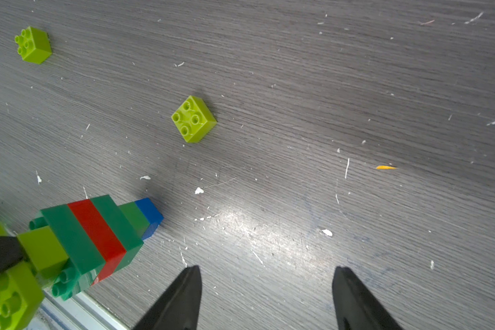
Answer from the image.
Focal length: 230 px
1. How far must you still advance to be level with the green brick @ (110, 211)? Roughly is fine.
11 cm
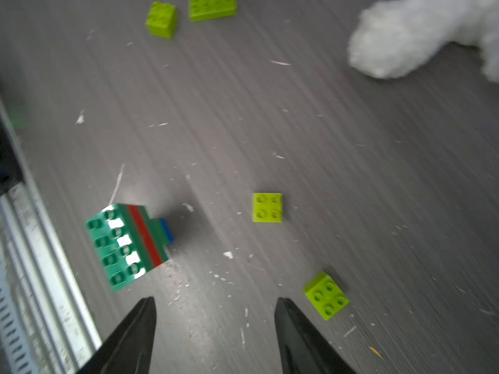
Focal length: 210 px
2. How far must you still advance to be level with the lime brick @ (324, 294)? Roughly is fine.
9 cm
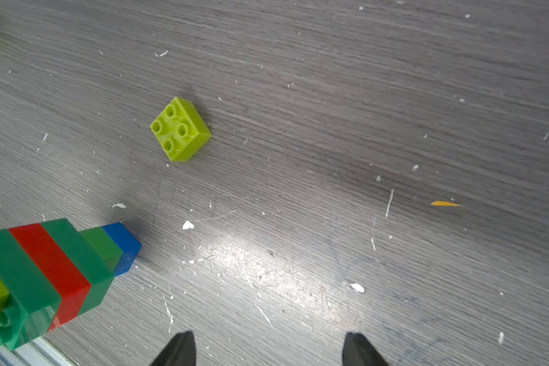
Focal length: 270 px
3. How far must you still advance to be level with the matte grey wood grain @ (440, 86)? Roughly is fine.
10 cm
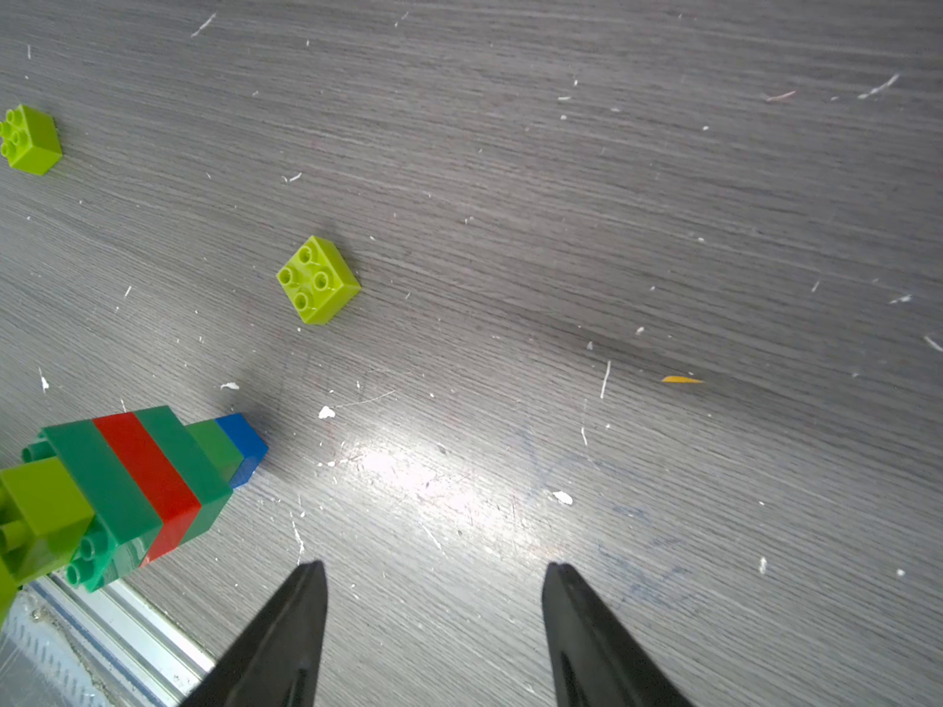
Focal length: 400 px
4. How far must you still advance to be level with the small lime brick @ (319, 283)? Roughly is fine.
14 cm
